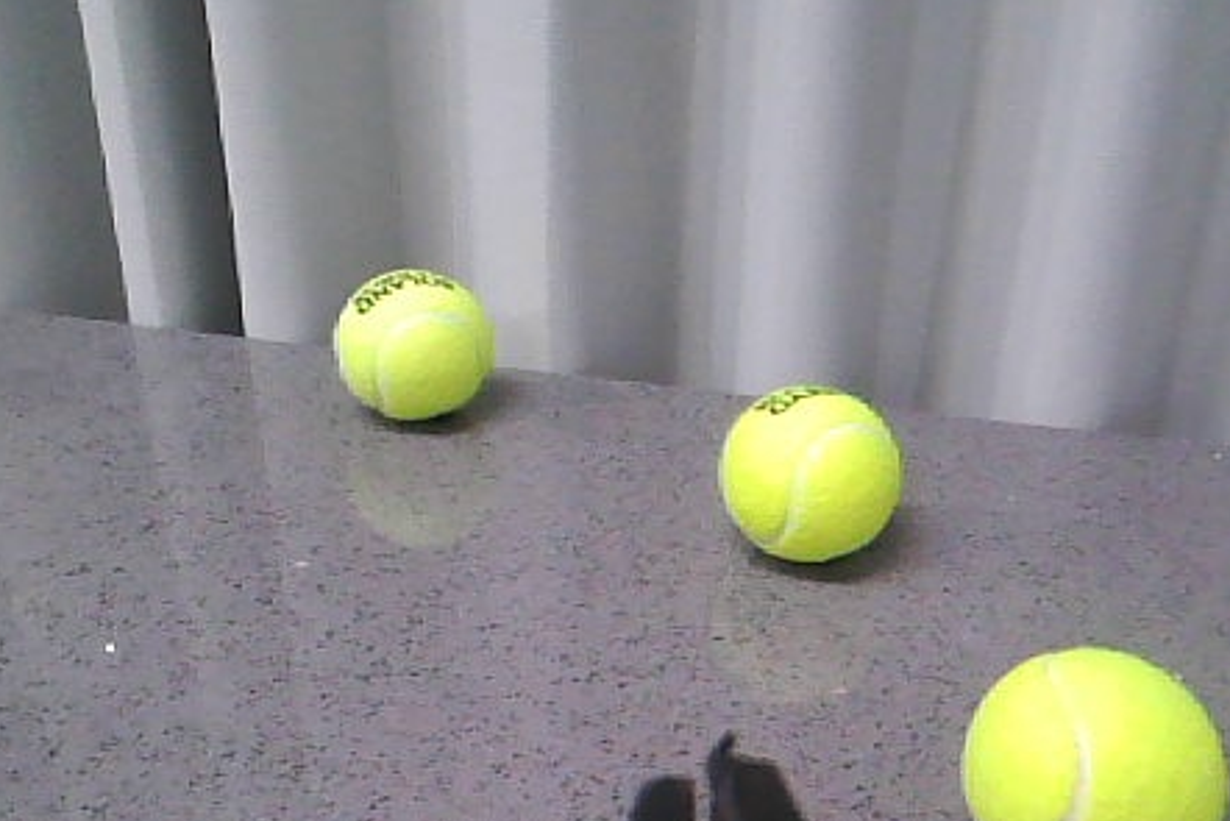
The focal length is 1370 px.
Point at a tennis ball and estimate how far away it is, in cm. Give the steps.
Position in the image: (1092, 775)
Opposite edges: (961, 776), (1228, 776)
Span in the image = 1228 − 961 = 267 px
True span ≈ 6.7 cm
Depth = focal length × true span / span in the image = 1370 × 6.7 / 267 = 34.4 cm
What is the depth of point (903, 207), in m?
0.645
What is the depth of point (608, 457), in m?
0.599
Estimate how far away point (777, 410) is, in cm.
50.4
